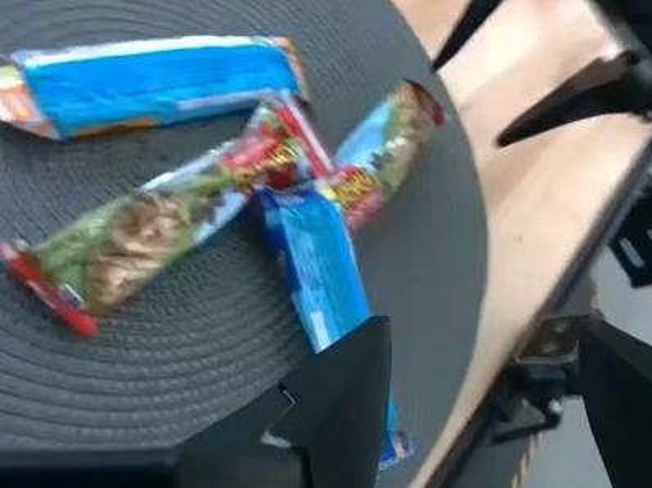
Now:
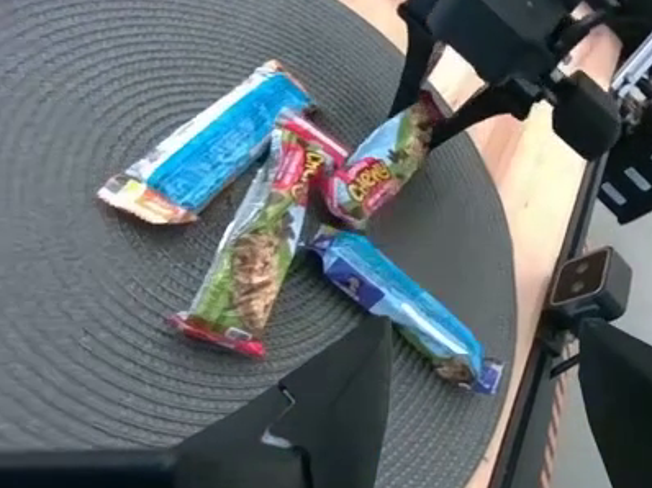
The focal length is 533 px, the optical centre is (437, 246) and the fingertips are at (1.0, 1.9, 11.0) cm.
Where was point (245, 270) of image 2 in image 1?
[127, 231]
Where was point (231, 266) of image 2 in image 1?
[113, 218]
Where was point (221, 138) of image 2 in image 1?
[157, 69]
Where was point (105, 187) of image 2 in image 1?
out of view
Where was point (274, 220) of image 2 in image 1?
[197, 193]
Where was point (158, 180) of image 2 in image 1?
[38, 76]
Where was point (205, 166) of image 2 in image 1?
[121, 93]
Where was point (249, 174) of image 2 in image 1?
[190, 129]
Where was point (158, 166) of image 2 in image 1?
[52, 62]
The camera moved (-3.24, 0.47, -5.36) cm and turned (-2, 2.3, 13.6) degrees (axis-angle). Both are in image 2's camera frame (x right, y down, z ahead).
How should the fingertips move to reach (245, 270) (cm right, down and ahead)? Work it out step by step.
Match in image 1: (127, 231)
Lens distortion: small
Corrected for the turn = (127, 231) rotated by (2, -2.3, -13.6) degrees = (101, 290)
Shift in x = 101 − 245 = -144 px
Pixels from centre = 101 − 437 = -336 px
Depth = (focal length × move right − pixels from centre × move ahead) ÷ shift = (533 × (-3.24) − (-336) × (-5.36)) ÷ (-144) = (-1726.92 − 1800.96) ÷ (-144) = -3527.88 ÷ (-144) = 24.5 cm
Right of the camera = (x − centre x) × depth ÷ focal length = (245 − 437) × 24.5 ÷ 533 = -8.8 cm
Down from the camera = (y − centre y) × depth ÷ focal length = (270 − 246) × 24.5 ÷ 533 = 1.1 cm
Offset = (right, down, depth) − fingertips = (-8.8, 1.1, 24.5) − (1.0, 1.9, 11.0) = (-9.8, -0.8, 13.5) cm
Would closing now pinch that exact spot? no
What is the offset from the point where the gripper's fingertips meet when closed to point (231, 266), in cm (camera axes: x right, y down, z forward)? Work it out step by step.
Match in image 1: (113, 218)
Lens distortion: small
Corrected for the turn = (113, 218) rotated by (2, -2.3, -13.6) degrees = (84, 280)
Shift in x = 84 − 231 = -147 px
Pixels from centre = 84 − 437 = -353 px
Depth = (focal length × move right − pixels from centre × move ahead) ÷ shift = (533 × (-3.24) − (-353) × (-5.36)) ÷ (-147) = (-1726.92 − 1892.08) ÷ (-147) = -3619 ÷ (-147) = 24.6 cm
Right of the camera = (x − centre x) × depth ÷ focal length = (231 − 437) × 24.6 ÷ 533 = -9.5 cm
Down from the camera = (y − centre y) × depth ÷ focal length = (266 − 246) × 24.6 ÷ 533 = 0.9 cm
Offset = (right, down, depth) − fingertips = (-9.5, 0.9, 24.6) − (1.0, 1.9, 11.0) = (-10.5, -1.0, 13.6) cm
Would closing now pinch that exact spot? no
